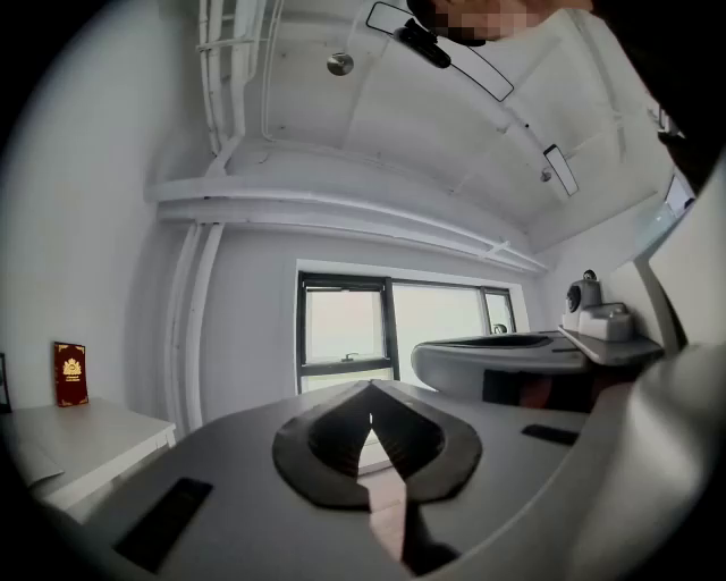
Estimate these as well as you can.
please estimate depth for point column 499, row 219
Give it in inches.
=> 96.0 inches
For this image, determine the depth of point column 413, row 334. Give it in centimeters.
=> 172.8 centimeters
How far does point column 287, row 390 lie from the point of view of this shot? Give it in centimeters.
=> 100.2 centimeters
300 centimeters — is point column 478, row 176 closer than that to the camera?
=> yes
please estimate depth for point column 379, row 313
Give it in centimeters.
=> 168.7 centimeters
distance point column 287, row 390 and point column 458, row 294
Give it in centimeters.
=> 220.6 centimeters
